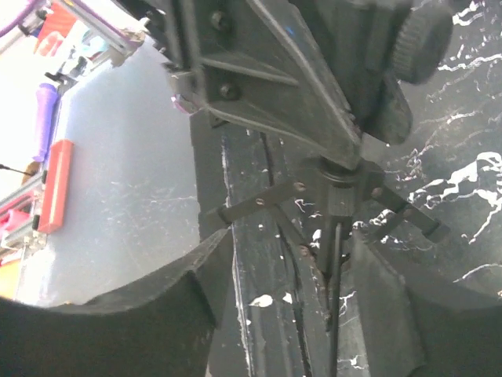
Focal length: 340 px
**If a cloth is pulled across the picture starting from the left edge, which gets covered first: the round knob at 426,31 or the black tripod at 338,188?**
the black tripod

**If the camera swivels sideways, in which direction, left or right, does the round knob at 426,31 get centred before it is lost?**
right

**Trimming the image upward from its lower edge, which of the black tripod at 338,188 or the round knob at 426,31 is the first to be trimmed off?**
the black tripod

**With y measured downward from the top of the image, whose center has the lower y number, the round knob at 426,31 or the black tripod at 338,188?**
the round knob

